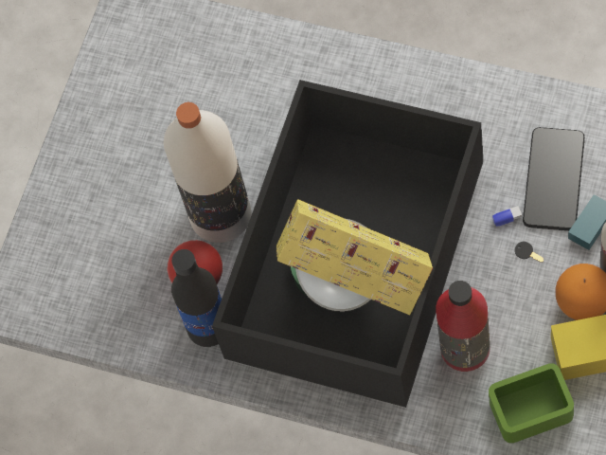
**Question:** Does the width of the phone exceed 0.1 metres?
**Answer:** No.

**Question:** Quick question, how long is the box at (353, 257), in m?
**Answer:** 0.20 metres.

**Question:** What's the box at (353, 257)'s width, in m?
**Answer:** 0.08 metres.

